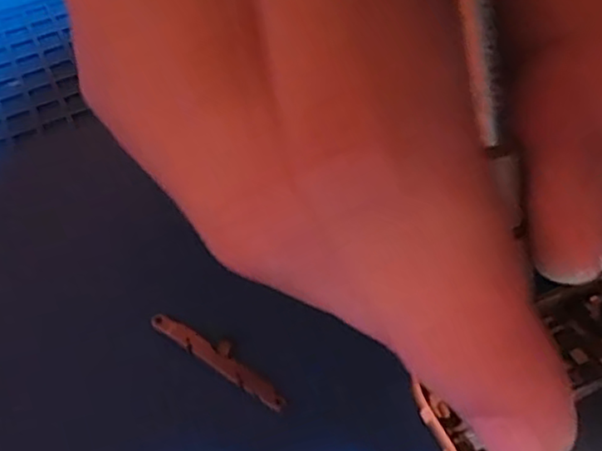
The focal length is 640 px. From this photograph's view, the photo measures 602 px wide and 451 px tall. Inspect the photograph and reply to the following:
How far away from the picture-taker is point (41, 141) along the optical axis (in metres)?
0.16

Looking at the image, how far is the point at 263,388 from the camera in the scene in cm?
12.4

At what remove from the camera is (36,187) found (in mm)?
157

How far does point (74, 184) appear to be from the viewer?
15.7cm

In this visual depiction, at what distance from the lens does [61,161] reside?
0.528 ft

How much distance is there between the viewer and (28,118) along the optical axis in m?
0.17

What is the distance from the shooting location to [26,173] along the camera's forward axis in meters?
0.16
